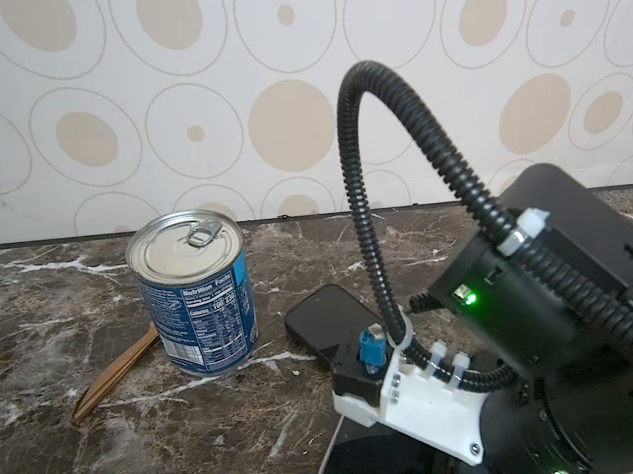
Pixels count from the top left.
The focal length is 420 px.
Input: Is the can near <187, 263> wider than 4 centimeters in width?
Output: yes
Input: right or left: to end up in the horizontal centre of the frame, which way does the can near <187, 263> move?
Output: right
